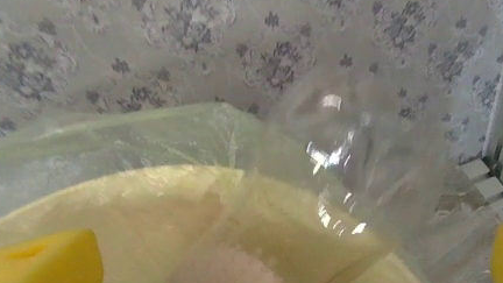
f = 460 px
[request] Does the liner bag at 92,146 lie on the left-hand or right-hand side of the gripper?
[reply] left
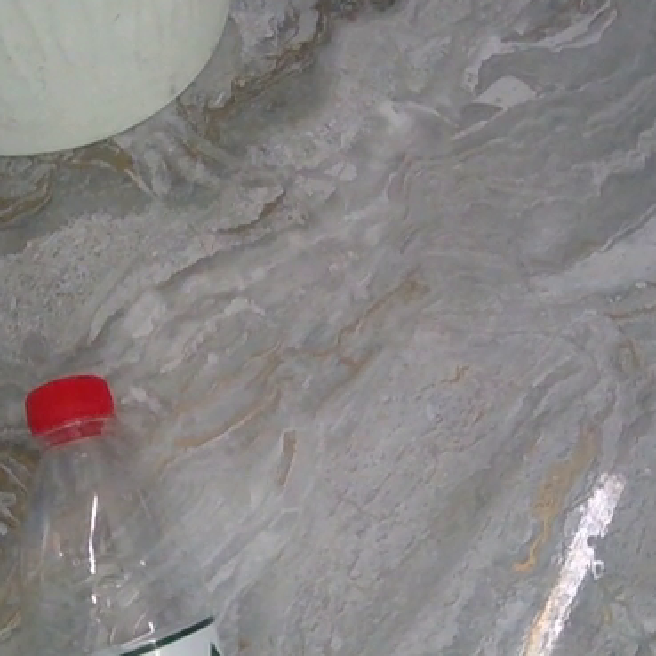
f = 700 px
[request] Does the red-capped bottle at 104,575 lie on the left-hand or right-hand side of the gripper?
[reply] left
